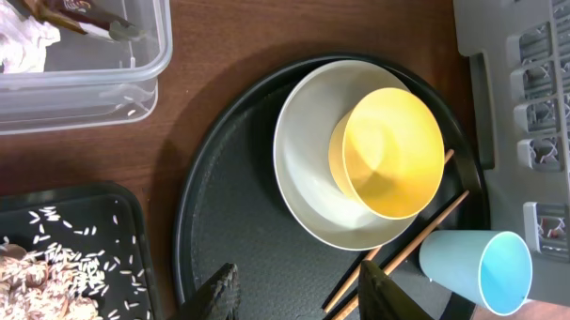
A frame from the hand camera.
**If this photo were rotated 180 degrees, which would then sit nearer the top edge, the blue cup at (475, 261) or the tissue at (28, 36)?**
The blue cup

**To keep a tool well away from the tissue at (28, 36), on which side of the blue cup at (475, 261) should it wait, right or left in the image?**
Right

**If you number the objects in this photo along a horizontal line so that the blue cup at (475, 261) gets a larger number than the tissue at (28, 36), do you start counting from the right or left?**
Left

